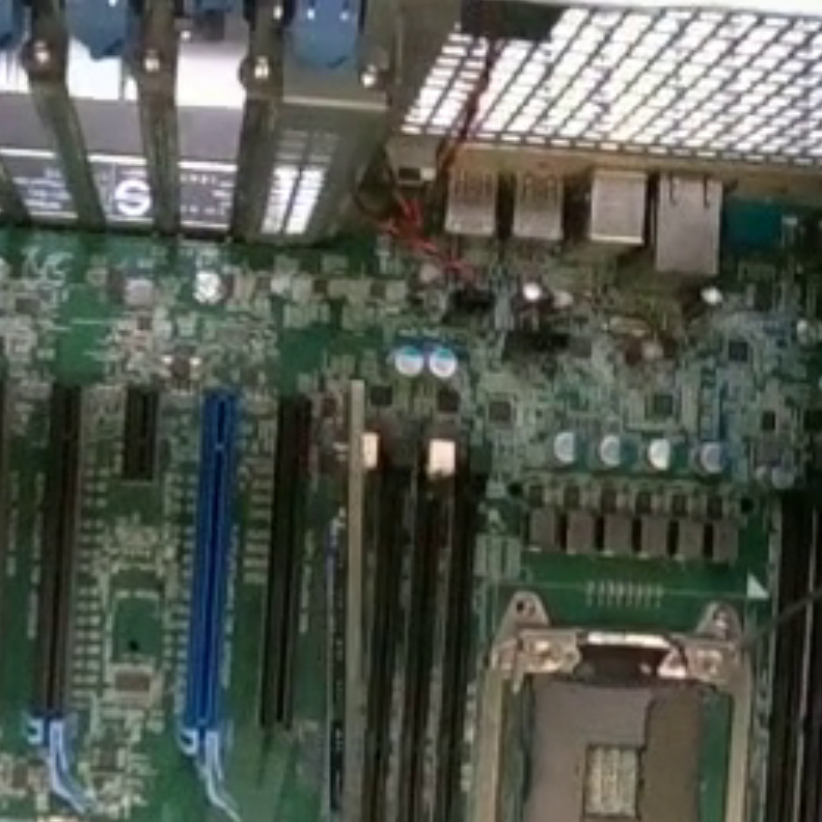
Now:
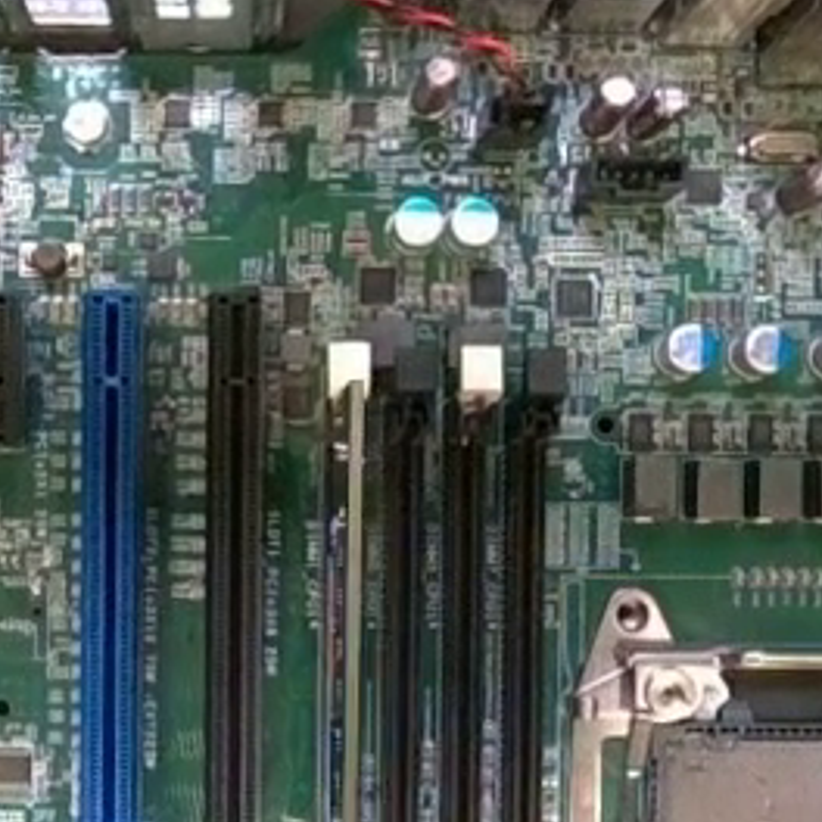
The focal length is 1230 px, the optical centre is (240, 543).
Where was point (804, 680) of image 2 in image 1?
[627, 652]
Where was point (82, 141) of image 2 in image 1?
[203, 296]
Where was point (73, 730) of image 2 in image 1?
[179, 661]
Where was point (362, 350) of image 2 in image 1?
[374, 439]
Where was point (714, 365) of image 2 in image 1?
[582, 457]
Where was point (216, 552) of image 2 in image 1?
[276, 554]
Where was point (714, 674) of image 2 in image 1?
[573, 645]
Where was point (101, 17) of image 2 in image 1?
[223, 222]
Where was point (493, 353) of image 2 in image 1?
[450, 445]
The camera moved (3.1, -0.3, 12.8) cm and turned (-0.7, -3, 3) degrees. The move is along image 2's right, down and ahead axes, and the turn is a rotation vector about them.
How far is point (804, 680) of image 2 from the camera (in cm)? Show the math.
Same point in image 1: (627, 652)
Lens distortion: small
Without the rotation = (627, 652) rotated by (0.7, 3, -3) degrees = (704, 616)
Shift in x = 704 - 804 = -100 px
Pixels from centre = 704 - 240 = 464 px
Depth = (focal length * move right - pixels from centre * move ahead) / shift = (1230 * 3.1 - 464 * 12.8) / (-100) = (3813 - 5939.2) / (-100) = -2126.2 / (-100) = 21.3 cm
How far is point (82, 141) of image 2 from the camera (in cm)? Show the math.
Same point in image 1: (203, 296)
Lens distortion: small
Without the rotation = (203, 296) rotated by (0.7, 3, -3) degrees = (254, 281)
Shift in x = 254 - 82 = 172 px
Pixels from centre = 254 - 240 = 14 px
Depth = (focal length * move right - pixels from centre * move ahead) / shift = (1230 * 3.1 - 14 * 12.8) / 172 = (3813 - 179.2) / 172 = 3633.8 / 172 = 21.1 cm
